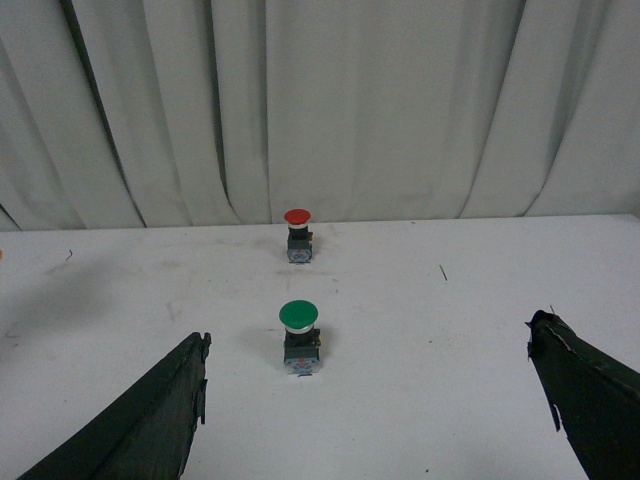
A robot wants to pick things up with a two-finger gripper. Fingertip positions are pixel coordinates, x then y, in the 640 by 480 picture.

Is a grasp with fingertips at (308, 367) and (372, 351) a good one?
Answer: No

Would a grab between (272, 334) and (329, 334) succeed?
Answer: Yes

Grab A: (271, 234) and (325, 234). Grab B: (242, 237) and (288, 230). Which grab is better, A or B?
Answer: A

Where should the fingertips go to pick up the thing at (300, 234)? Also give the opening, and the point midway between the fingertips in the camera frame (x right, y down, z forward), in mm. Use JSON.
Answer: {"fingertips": [[275, 235], [321, 230]], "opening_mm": 70, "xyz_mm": [-33, -18, 594]}

